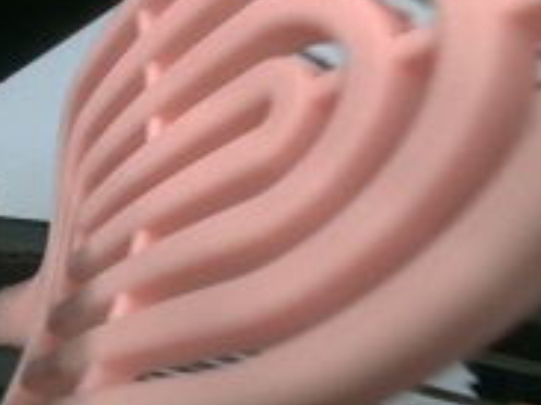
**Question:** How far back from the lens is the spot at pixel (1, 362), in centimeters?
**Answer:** 12.4 cm

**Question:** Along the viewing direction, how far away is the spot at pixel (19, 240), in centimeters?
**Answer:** 15.1 cm

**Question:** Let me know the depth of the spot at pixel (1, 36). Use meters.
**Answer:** 1.090 m

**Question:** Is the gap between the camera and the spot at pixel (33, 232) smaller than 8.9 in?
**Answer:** yes

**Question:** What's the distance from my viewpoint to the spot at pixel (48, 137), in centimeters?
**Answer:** 41.0 cm

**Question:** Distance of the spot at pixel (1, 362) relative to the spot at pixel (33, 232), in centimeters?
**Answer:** 3.9 cm

